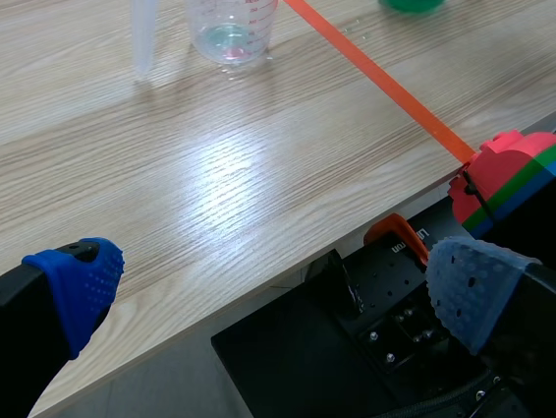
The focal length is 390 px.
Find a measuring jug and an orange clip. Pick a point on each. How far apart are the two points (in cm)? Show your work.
Measuring jug: at (229, 26), depth: about 31.6 cm
Orange clip: at (395, 224), depth: about 53.3 cm
Gap in the image plane: about 27.0 cm
Depth gap = 53.3 - 31.6 = 21.7 cm
Total distance = sqrt(gap in the image plane^2 + depth gap^2) = sqrt(27.0^2 + 21.7^2) = 34.6 cm
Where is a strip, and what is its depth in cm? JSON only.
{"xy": [400, 94], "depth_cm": 35.0}
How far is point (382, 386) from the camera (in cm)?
44.5
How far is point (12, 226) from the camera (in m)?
0.267
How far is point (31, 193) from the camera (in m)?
0.281
